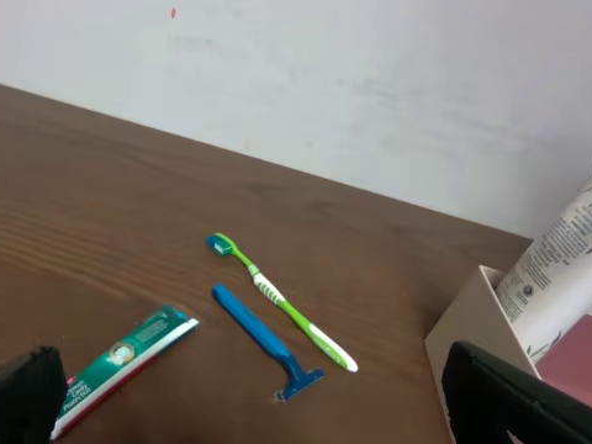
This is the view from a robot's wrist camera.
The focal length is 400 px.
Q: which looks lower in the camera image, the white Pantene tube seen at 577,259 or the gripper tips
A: The gripper tips are lower in the camera image.
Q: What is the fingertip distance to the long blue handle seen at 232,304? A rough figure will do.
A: Close to 9 in.
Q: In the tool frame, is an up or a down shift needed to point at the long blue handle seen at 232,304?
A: In the gripper's own frame, pointing straight at the long blue handle seen at 232,304 requires the gripper to move down.
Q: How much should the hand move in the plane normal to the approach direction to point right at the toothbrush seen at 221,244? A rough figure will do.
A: Aligning the claw with the toothbrush seen at 221,244 in the gripper's frame takes 1 in to the left and 5 in down.
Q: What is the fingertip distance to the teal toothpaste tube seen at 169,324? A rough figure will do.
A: Close to 8 in.
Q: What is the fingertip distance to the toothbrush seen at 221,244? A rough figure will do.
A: Close to 12 in.
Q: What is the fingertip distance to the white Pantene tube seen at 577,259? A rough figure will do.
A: Close to 10 in.
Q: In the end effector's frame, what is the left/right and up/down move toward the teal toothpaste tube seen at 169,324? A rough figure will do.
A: You'd move 2 in to the left and 5 in down.
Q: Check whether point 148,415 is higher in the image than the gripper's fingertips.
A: No.
